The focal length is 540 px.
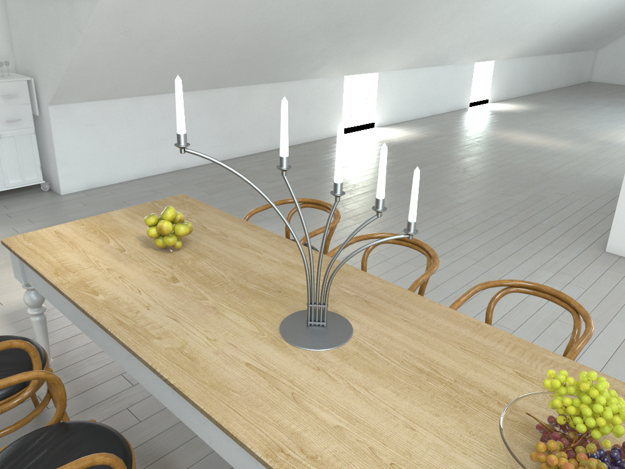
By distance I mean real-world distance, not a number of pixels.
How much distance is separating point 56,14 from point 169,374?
406cm

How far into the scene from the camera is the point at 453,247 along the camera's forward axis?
4.59 metres

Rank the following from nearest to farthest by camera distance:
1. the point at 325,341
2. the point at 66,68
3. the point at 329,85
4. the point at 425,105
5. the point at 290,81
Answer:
the point at 325,341 < the point at 66,68 < the point at 290,81 < the point at 329,85 < the point at 425,105

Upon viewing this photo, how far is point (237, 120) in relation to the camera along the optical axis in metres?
6.94

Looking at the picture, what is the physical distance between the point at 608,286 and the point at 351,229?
2.08m

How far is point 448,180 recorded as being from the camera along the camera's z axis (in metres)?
6.40

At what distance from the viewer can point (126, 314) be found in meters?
1.99

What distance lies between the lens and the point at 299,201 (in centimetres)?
347

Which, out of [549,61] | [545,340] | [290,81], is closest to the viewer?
[545,340]

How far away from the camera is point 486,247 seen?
463cm

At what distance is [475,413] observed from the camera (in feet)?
5.11

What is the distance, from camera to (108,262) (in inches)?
93.9

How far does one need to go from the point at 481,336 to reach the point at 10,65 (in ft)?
18.1

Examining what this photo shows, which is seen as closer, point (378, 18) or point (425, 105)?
point (378, 18)

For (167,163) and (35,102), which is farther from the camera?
(167,163)

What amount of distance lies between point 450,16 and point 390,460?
7385 mm

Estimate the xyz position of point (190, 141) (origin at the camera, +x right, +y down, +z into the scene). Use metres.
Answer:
(-1.46, -0.92, 6.51)

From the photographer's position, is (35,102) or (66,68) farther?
(35,102)

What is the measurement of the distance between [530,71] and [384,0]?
26.7 feet

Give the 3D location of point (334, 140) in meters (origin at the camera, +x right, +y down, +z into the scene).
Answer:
(0.34, -1.18, 8.17)

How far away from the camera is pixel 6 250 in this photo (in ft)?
14.1

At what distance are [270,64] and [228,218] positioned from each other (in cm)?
410

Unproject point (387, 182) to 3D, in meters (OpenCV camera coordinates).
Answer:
(0.87, -0.41, 6.25)
